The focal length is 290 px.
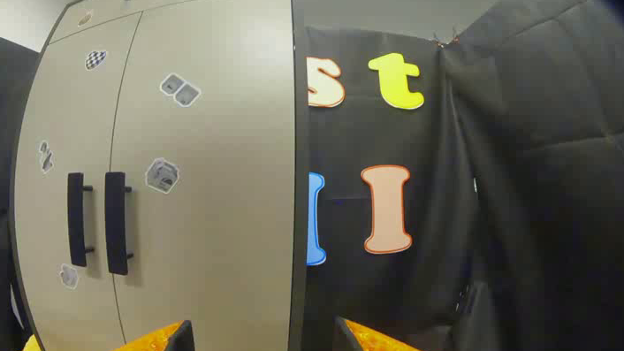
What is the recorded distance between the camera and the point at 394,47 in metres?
1.026

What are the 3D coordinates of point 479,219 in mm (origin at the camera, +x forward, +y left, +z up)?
(841, -578, -148)

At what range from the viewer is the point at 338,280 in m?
0.859

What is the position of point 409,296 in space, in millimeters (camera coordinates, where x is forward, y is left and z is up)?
(884, -365, -467)

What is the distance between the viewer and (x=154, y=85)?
338 millimetres

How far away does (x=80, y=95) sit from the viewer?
334mm

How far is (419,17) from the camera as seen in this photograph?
1.083m

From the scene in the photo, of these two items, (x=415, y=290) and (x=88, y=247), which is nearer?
(x=88, y=247)

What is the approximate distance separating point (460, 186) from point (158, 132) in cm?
93.7

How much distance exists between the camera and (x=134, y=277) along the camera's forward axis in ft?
1.010

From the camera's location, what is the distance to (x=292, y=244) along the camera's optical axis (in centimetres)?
32.1

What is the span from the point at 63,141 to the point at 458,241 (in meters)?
1.116

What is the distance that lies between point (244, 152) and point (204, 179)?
0.062 meters

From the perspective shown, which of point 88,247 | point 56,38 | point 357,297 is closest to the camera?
point 88,247

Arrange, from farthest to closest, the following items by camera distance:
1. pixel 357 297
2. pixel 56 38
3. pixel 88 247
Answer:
pixel 357 297 > pixel 56 38 > pixel 88 247

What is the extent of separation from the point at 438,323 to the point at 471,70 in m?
1.021

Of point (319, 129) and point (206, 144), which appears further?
point (319, 129)

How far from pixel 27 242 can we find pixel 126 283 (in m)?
0.246

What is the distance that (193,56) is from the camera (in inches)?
13.56

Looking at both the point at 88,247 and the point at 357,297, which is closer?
the point at 88,247

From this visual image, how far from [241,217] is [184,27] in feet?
1.101

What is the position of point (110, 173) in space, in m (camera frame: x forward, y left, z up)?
(0.290, 0.247, 0.009)

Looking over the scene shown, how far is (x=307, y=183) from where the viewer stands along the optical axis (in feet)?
1.073
